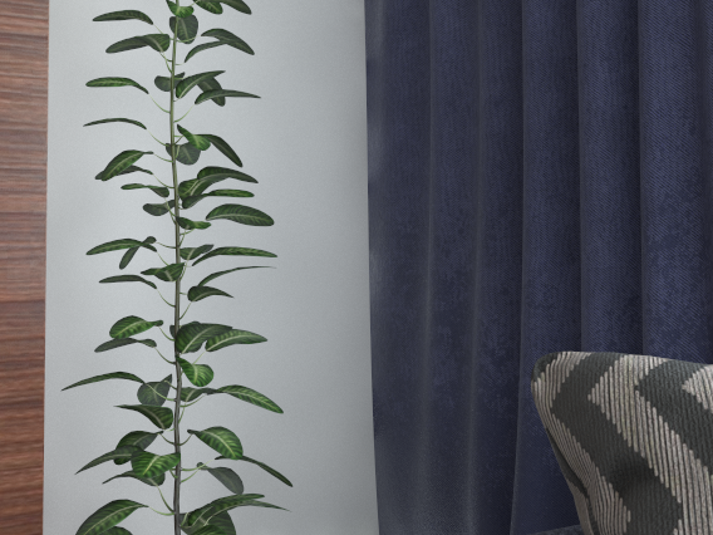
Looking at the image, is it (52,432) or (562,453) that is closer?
(562,453)

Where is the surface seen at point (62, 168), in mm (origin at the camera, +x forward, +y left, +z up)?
(2662, 699, 236)

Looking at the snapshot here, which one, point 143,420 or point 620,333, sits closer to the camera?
point 620,333

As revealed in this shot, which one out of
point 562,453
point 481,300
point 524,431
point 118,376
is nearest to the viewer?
point 562,453

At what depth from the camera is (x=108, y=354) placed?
8.92 feet

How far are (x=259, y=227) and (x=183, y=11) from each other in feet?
2.93

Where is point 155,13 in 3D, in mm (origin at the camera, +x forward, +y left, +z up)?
(2780, 510, 642)

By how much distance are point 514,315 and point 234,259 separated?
754 mm

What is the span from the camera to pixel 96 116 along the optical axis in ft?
8.87

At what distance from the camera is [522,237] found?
2457mm

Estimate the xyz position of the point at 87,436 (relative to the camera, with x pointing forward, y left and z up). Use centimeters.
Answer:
(269, 63, -39)

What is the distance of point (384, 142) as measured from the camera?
298 cm

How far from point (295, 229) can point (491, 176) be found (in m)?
0.63

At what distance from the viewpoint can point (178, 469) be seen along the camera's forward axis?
7.39 ft

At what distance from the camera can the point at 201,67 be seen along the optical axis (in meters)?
2.84

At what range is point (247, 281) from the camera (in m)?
2.91

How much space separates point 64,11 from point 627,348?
60.3 inches

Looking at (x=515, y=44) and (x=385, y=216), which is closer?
(x=515, y=44)

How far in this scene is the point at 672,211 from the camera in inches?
83.0

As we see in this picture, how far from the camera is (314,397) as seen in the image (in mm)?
3004

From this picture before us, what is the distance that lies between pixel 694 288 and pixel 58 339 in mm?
1455

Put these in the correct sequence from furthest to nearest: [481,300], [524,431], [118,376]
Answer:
[481,300] → [524,431] → [118,376]

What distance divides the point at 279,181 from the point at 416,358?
0.59m
